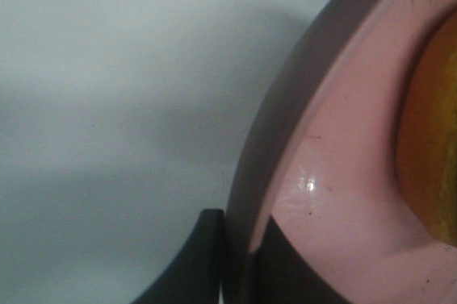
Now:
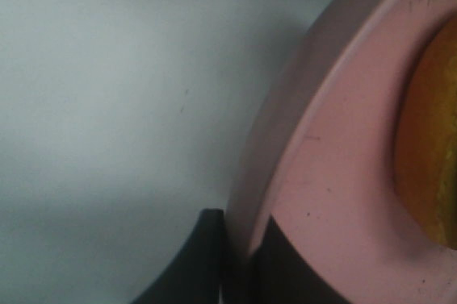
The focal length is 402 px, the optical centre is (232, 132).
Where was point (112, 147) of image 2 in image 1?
[281, 64]
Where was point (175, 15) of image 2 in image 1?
out of view
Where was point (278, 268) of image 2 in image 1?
on the gripper
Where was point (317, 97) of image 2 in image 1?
moved
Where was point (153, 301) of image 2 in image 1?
on the gripper
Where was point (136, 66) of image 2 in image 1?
out of view
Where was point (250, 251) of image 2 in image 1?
on the gripper
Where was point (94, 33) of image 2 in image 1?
out of view
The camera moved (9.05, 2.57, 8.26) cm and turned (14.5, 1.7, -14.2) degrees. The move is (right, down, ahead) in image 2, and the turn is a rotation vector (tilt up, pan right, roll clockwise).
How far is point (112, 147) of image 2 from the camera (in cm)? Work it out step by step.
Same point in image 1: (281, 64)
Lens distortion: small
Without the rotation = (281, 64) rotated by (-14.5, -1.7, 14.2) degrees = (271, 178)
Shift in x = 271 − 112 = 159 px
Pixels from centre = 271 − 232 = 39 px
Depth = (focal length × move right − pixels from centre × move ahead) ÷ shift = (402 × 9.05 − 39 × 8.26) ÷ 159 = (3638.1 − 322.14) ÷ 159 = 3315.96 ÷ 159 = 20.9 cm
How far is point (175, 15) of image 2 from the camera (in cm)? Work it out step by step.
Same point in image 1: out of view, so can't triangulate
Depth ≈ 21.4 cm
